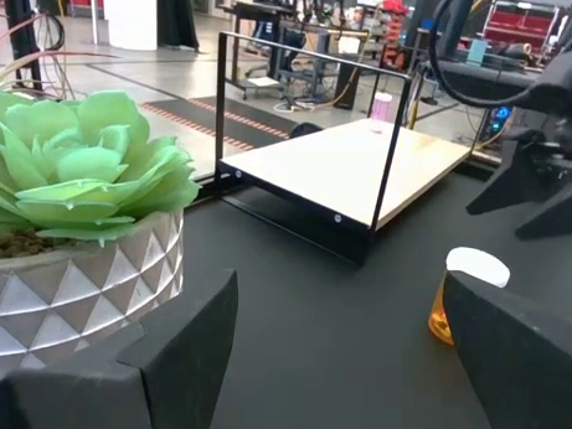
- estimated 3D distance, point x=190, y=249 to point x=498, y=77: 0.80 m
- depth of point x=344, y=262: 0.35 m
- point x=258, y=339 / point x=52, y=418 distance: 0.23 m
